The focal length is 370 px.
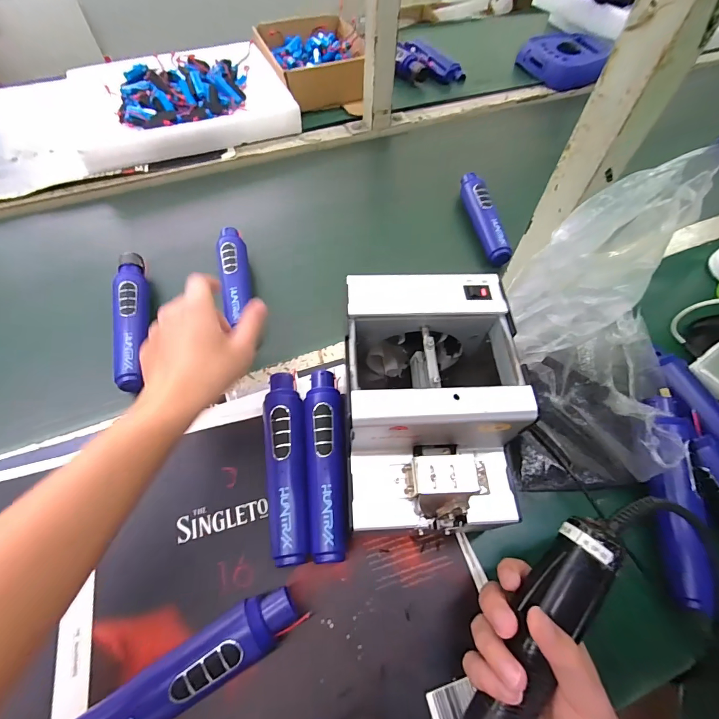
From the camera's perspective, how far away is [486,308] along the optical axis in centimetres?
28.3

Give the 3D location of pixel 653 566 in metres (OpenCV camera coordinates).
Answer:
(0.250, 0.175, 0.311)

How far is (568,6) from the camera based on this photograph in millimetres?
841

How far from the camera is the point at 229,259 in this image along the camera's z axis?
0.468 meters

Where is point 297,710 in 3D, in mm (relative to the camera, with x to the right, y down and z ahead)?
(-46, 259, 271)

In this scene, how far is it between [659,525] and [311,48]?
0.940 m

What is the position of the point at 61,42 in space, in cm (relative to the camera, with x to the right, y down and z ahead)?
(-123.2, -131.1, 152.1)

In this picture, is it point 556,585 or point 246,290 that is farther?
point 246,290

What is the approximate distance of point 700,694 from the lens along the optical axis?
0.878m

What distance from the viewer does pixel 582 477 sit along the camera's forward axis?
0.343 metres

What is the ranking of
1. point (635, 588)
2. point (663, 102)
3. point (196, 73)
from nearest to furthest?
point (663, 102)
point (635, 588)
point (196, 73)

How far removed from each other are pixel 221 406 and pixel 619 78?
0.443 m

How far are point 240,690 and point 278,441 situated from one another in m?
0.186

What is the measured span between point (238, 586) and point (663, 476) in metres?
0.382

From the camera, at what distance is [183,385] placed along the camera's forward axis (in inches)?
10.69

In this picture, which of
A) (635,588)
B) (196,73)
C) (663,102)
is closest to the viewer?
(663,102)

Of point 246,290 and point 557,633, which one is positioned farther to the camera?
point 246,290

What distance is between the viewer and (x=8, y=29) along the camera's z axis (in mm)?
1428

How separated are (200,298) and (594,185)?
35.6cm

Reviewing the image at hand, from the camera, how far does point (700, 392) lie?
0.369 metres

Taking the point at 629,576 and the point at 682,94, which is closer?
the point at 629,576

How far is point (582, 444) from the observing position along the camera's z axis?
34.9 cm

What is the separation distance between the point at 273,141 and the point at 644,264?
59.6 cm
